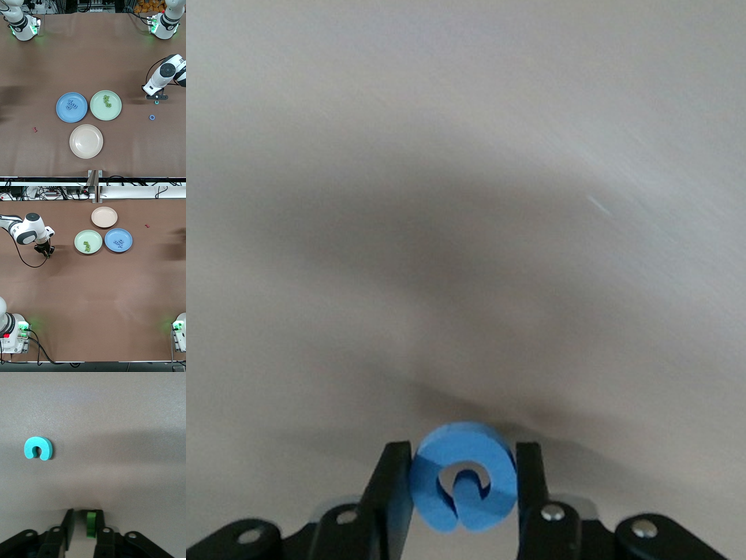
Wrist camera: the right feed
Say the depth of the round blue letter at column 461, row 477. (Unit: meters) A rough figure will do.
0.14
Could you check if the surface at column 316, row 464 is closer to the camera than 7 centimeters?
no
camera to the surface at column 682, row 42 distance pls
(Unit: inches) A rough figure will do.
5
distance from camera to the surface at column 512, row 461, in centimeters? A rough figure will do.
14
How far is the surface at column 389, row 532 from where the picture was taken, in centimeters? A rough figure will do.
13
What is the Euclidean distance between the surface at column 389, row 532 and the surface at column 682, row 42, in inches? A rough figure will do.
6
